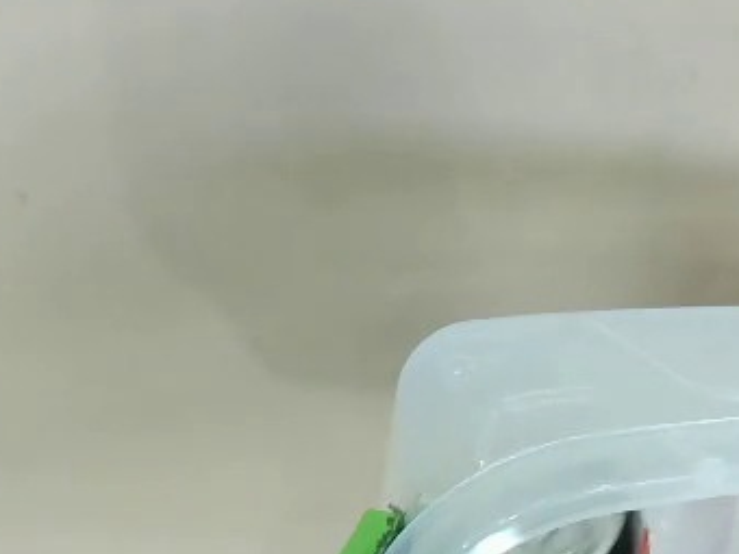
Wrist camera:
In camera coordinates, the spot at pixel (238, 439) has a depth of 34.1 centimetres.
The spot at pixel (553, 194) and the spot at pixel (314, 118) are 10.1 centimetres apart.
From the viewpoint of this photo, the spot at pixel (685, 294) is 34.0 centimetres away.
